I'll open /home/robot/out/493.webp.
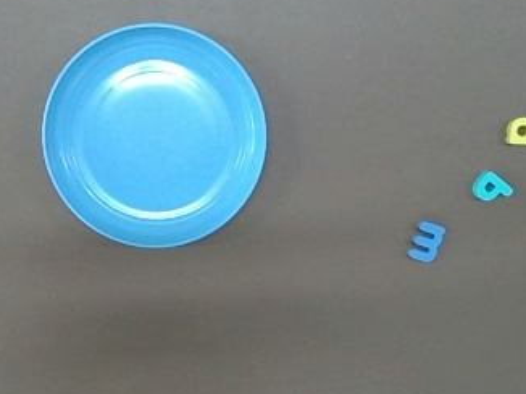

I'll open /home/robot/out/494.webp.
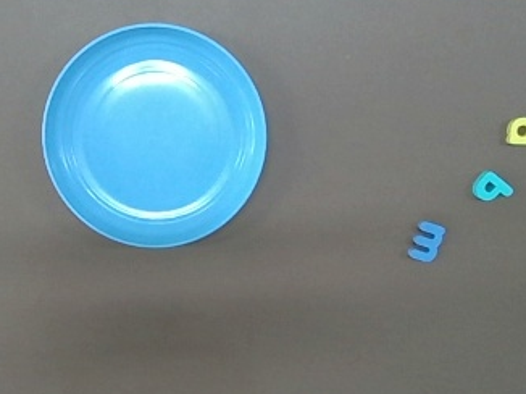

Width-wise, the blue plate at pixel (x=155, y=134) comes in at 19.7 cm.
